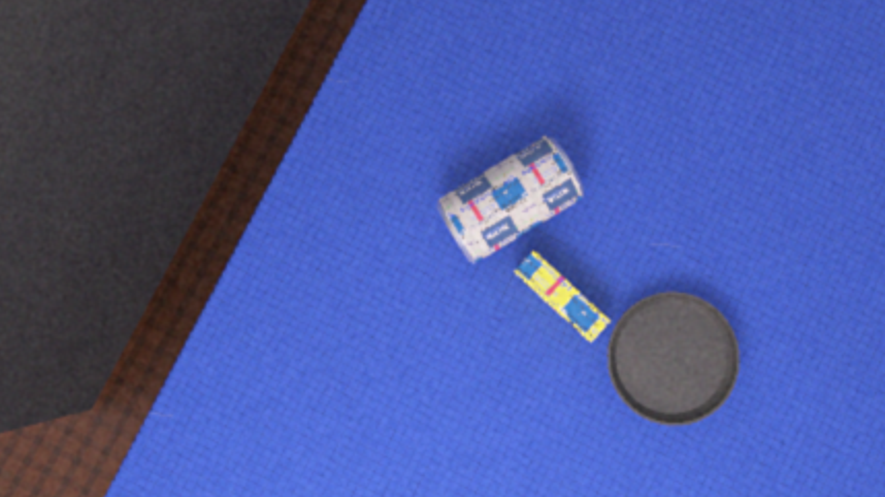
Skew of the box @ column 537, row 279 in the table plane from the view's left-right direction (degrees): 43
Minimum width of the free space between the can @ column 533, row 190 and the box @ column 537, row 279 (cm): 1.8
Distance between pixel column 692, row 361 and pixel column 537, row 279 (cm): 16.5
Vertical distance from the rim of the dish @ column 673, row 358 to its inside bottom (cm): 1.4
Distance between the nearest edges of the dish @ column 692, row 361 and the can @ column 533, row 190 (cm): 10.8
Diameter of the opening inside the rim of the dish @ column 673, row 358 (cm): 11.5
